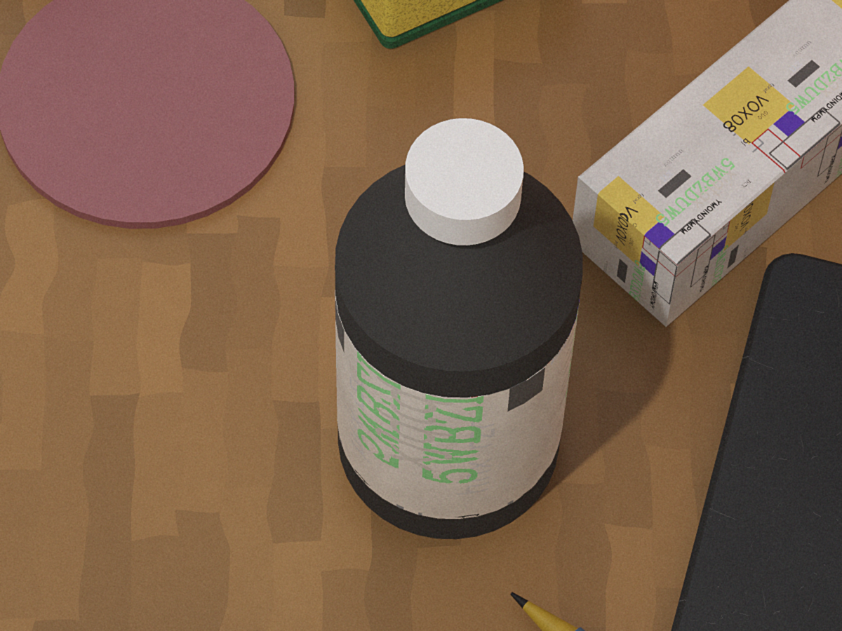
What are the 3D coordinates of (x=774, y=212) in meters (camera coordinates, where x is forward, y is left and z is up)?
(0.910, -0.109, 0.032)

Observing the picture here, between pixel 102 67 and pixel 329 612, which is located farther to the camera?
pixel 102 67

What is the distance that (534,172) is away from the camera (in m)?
0.93

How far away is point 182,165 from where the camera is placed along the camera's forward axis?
3.045 feet

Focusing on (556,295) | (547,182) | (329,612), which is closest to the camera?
(556,295)

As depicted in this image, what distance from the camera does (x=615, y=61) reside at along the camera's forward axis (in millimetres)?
954

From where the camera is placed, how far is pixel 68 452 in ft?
2.90

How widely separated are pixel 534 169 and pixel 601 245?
43mm

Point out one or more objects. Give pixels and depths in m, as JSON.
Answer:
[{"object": "bottle", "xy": [455, 334], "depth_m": 0.772}]

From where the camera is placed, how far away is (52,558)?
869 mm

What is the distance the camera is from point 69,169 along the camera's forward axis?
927mm

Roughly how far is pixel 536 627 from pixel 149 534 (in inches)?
4.62

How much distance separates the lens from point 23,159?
0.93m

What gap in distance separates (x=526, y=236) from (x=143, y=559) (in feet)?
0.57

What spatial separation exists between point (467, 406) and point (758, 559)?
11.9cm

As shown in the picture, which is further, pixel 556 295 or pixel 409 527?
pixel 409 527

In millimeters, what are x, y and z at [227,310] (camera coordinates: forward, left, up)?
(909, 59, 1)

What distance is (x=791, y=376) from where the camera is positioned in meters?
0.89
